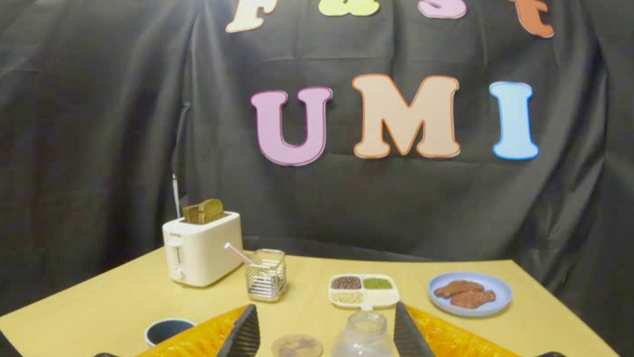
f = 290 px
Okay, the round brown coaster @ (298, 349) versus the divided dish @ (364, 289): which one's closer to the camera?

the round brown coaster

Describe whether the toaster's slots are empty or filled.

filled, with bread sticking out

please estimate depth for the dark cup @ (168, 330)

31.9 centimeters

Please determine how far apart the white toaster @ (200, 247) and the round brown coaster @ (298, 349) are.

33.7 centimeters

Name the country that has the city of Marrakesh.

Marrakesh is in Morocco.

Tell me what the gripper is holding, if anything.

nothing that can be clearly seen

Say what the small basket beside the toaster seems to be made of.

metal wire

